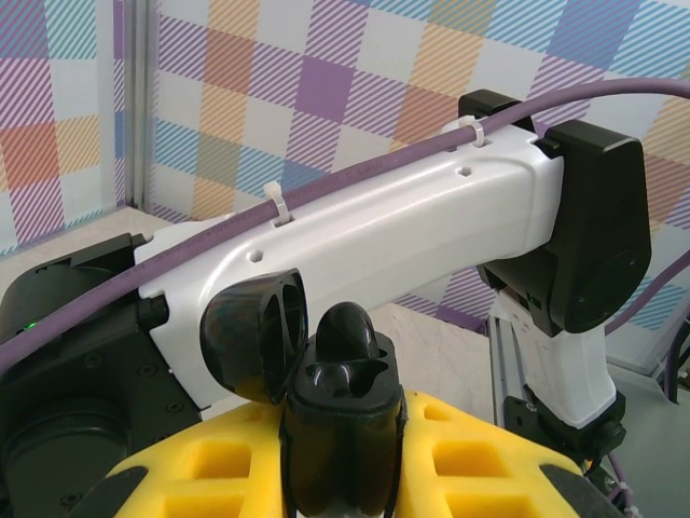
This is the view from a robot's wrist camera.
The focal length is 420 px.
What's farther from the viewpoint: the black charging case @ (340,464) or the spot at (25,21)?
Farther: the spot at (25,21)
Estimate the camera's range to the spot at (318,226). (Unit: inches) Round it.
Looks like 6 in.
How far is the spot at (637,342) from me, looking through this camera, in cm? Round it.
73 cm from the camera.
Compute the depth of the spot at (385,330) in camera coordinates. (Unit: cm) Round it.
The depth is 66 cm.
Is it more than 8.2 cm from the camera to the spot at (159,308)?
yes
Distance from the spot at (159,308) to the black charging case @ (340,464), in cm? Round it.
That's roughly 9 cm.
